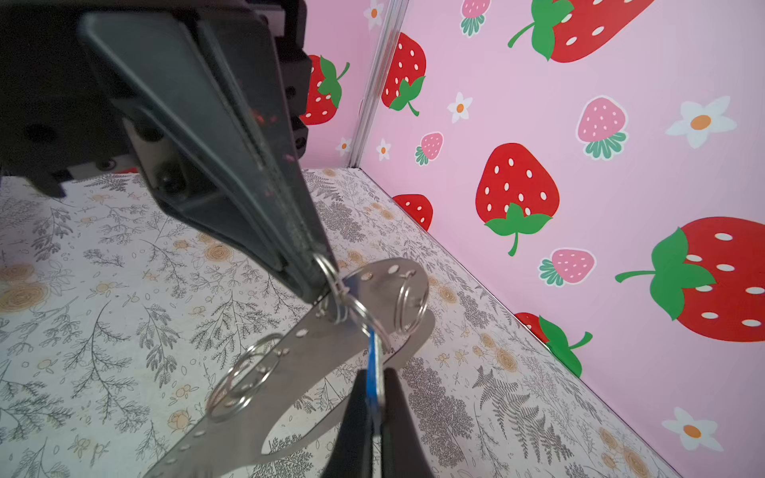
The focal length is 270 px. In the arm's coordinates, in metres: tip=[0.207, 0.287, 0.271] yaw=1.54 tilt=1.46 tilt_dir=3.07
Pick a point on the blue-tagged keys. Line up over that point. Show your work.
Blue-tagged keys: pixel (373, 351)
Where the gripper would land: (375, 385)
Offset right in the picture ≈ -0.006 m
Offset up in the picture ≈ 0.001 m
Picture right, in the arm's axes = (cos(yaw), sin(yaw)) = (cos(1.54), sin(1.54)) = (0.031, 1.000)
Picture up, in the arm's axes = (-sin(yaw), cos(yaw)) = (-1.000, 0.031)
Move = offset right × picture right + offset up × picture up = -0.006 × (0.031, 1.000) + 0.001 × (-1.000, 0.031) = (-0.001, -0.006) m
Goal = tip + move = (0.207, 0.287) + (-0.001, -0.006) = (0.206, 0.281) m
Length of the move = √((-0.001)² + (-0.006)²) = 0.006 m
Lined up before the move (within 0.02 m)? 0.006 < 0.02, so yes
